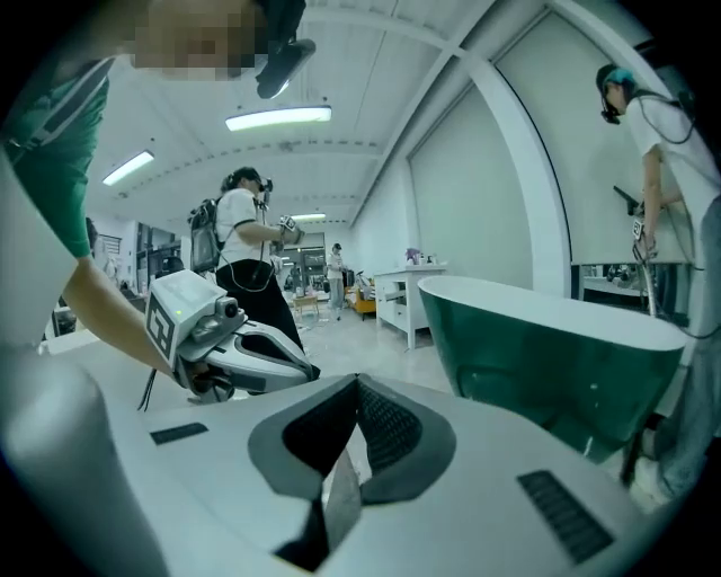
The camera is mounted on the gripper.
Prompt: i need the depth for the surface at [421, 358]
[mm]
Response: Somewhere near 1337 mm.

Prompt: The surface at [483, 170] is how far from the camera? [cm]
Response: Looks like 110.0 cm.

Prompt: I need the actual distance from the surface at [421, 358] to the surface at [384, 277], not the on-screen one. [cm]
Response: Looks like 101.5 cm.

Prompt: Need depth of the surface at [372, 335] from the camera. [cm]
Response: The camera is 205.9 cm from the surface at [372, 335].

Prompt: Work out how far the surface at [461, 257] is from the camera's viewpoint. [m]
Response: It's roughly 1.573 m from the lens.

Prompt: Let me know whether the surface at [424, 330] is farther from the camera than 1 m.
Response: yes

